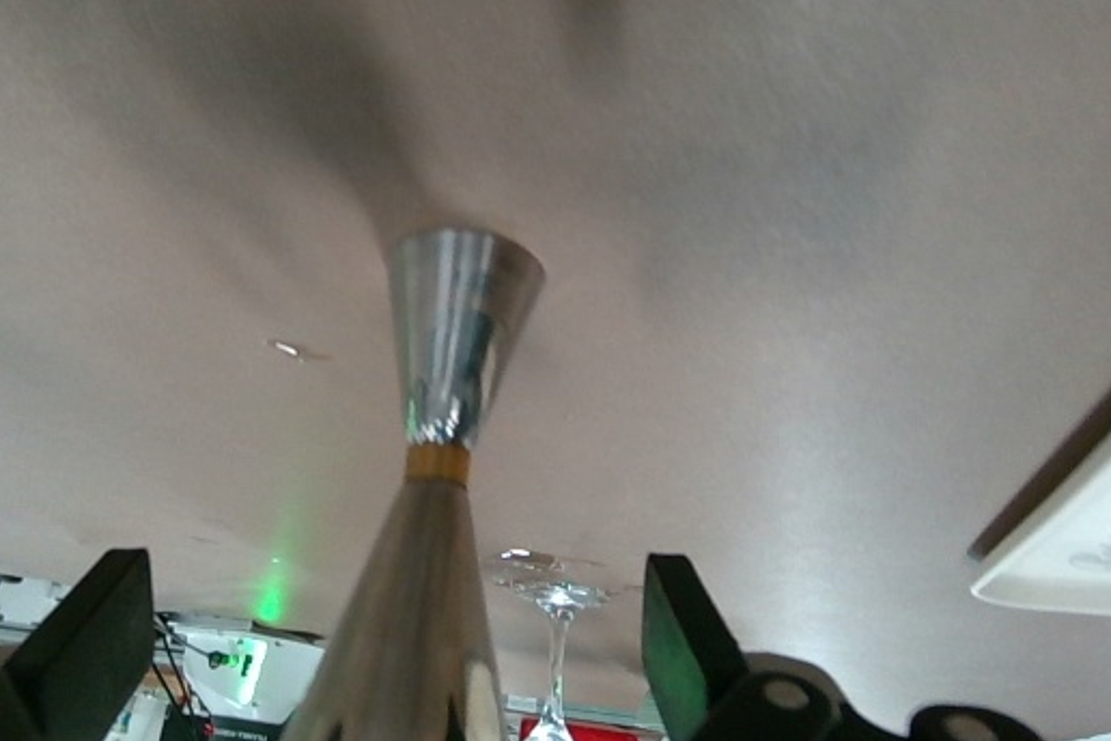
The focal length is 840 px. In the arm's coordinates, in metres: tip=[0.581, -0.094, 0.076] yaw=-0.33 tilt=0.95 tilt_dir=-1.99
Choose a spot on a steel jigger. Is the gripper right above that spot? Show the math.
Steel jigger: pixel (451, 406)
Going straight down, the gripper lands at: (409, 514)
Offset right in the image: about 0.005 m
Offset up in the image: about -0.003 m
Image right, in the arm's axes = (cos(yaw), sin(yaw)) = (cos(-0.33), sin(-0.33)) = (0.946, -0.324)
Image up, in the arm's axes = (-sin(yaw), cos(yaw)) = (0.324, 0.946)
Move = offset right * image right + offset up * image up = 0.005 * (0.946, -0.324) + (-0.003) * (0.324, 0.946) = (0.004, -0.004) m
New position = tip + move = (0.581, -0.094) + (0.004, -0.004) = (0.585, -0.098) m
Length of the move = sqrt(0.004^2 + (-0.004)^2) = 0.006 m
Lined up (within 0.02 m)? 0.006 < 0.02, so yes
